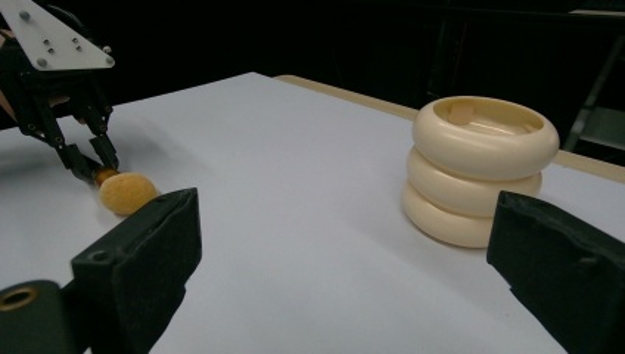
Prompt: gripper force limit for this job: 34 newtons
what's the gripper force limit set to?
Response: 34 newtons

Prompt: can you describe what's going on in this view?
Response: a cream-coloured container with three rounded, stacked-looking rings stands on the right side of a pale table. on the left, another black gripper is at a small fuzzy yellowish-orange object with a brown end. the dark jaws of the camera's own gripper show at the bottom left and right, and the background is mostly black.

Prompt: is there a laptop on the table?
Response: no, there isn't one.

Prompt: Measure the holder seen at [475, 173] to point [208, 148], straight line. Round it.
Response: 32 centimeters.

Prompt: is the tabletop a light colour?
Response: yes, the tabletop is white or a very pale grey.

